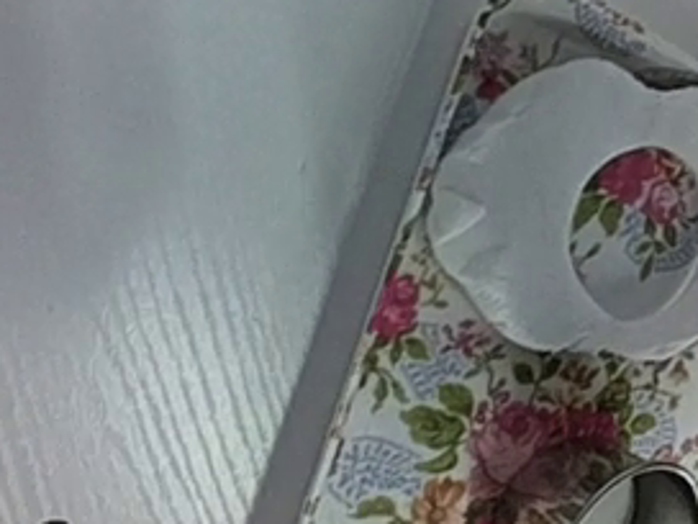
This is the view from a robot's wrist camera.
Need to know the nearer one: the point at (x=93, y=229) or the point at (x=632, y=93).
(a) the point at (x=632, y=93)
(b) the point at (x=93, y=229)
b
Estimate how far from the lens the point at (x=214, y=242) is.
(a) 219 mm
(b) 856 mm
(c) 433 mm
a
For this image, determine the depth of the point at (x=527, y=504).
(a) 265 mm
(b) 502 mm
a
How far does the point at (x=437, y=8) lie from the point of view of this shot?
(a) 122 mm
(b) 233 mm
b
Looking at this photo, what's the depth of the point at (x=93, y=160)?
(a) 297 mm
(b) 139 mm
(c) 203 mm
c
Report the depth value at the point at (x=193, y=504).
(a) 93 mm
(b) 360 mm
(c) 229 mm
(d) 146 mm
c
